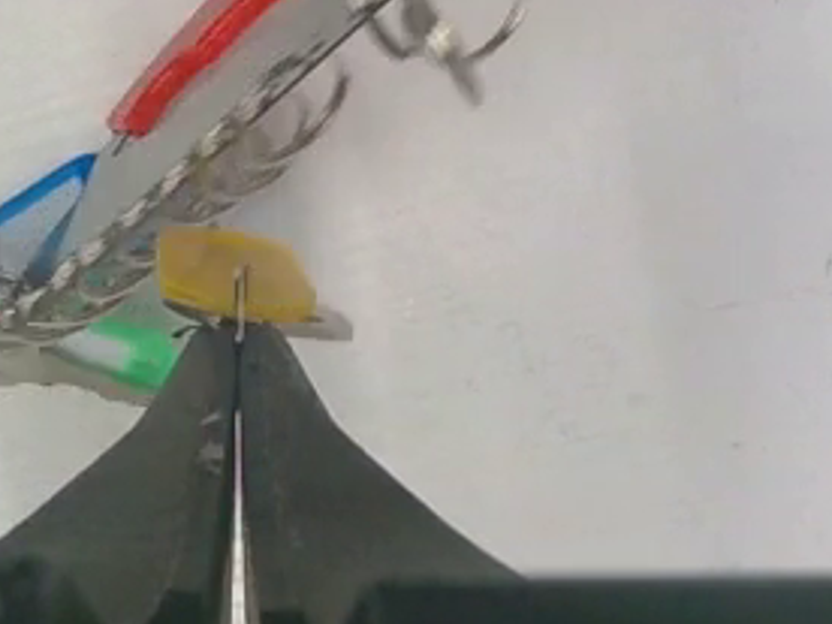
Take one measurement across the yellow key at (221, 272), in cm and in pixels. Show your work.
True size ≈ 2.1 cm
Endpoints: (158, 264), (311, 285)
Size in pixels = √((311 − 158)² + (285 − 264)²) = 154 px
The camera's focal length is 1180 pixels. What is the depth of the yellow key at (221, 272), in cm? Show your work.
Distance from the camera = focal length × true size ÷ size in pixels = 1180 × 2.1 ÷ 154 = 16.1 cm
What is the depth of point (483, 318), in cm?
27.6
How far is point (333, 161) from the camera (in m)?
0.274
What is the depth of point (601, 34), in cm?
27.8
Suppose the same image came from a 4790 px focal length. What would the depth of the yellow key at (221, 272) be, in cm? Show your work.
Distance from the camera = focal length × true size ÷ size in pixels = 4790 × 2.1 ÷ 154 = 65.3 cm
